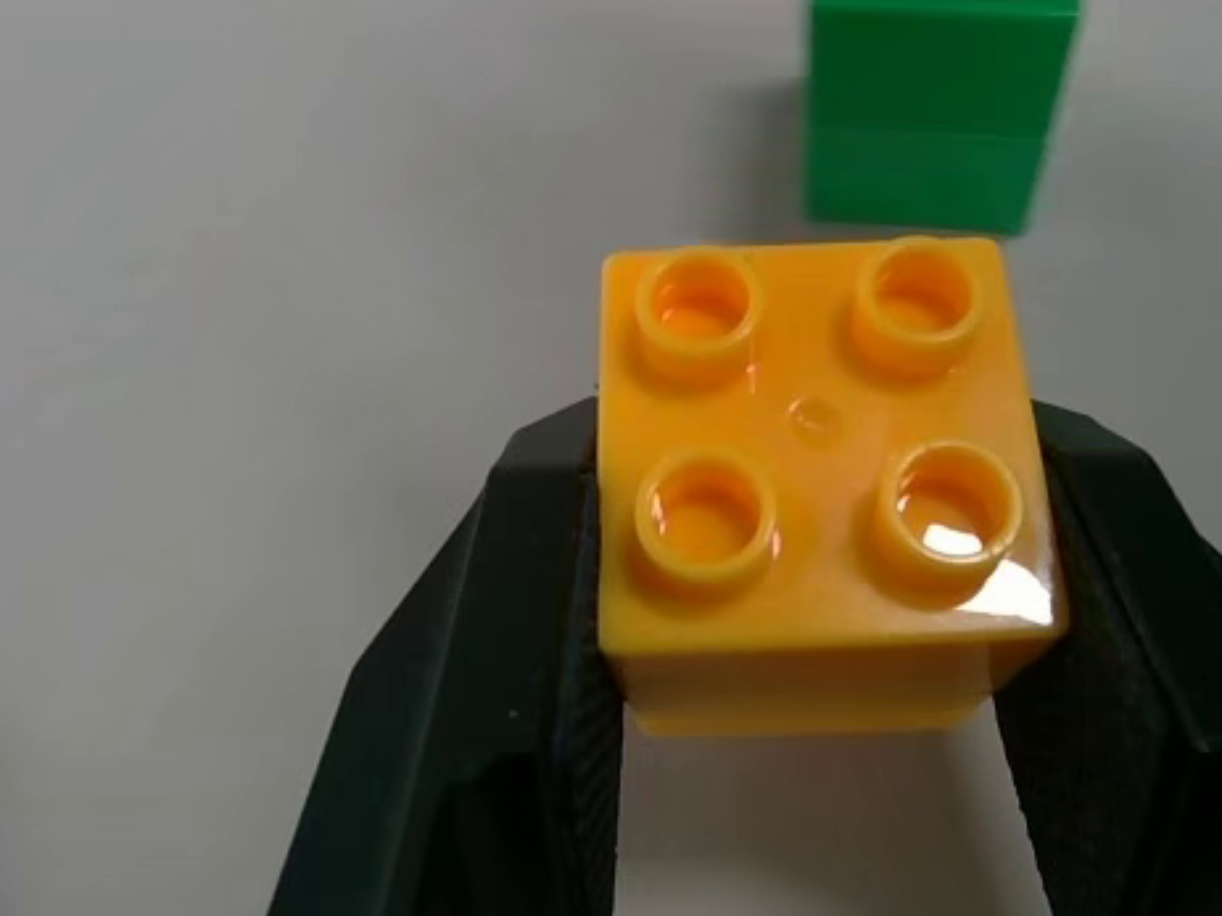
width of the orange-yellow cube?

about 0.033 meters

